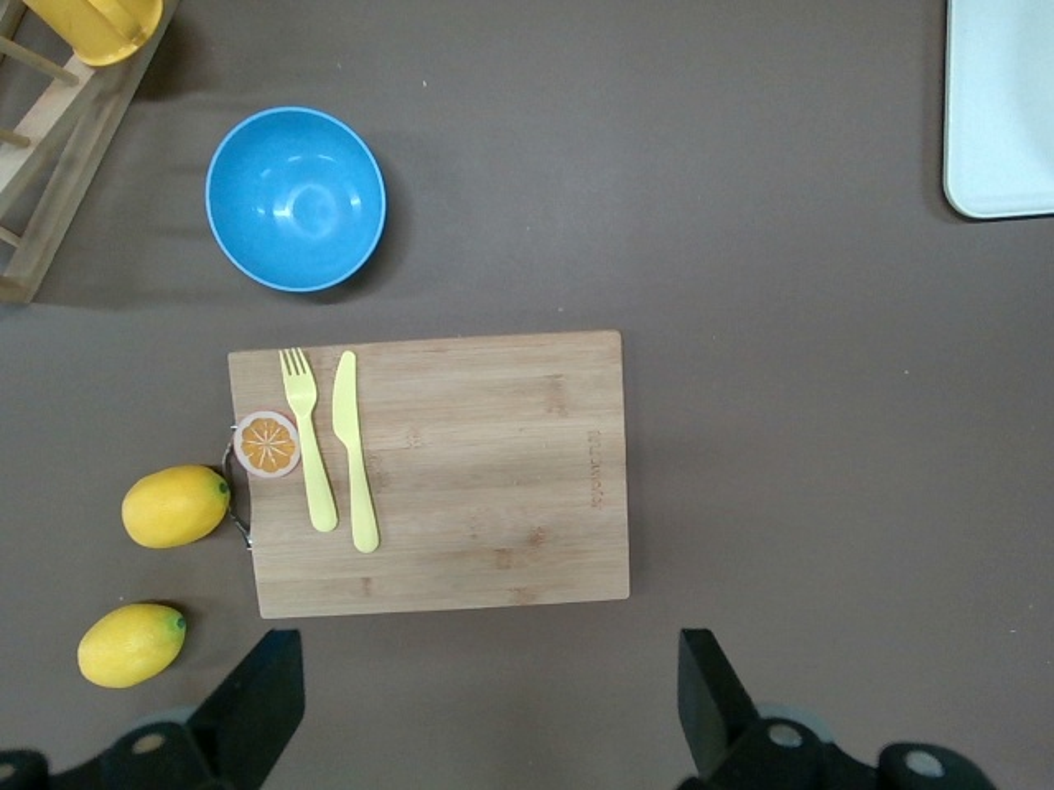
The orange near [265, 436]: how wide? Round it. 2 inches
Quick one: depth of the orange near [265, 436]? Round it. 21 inches
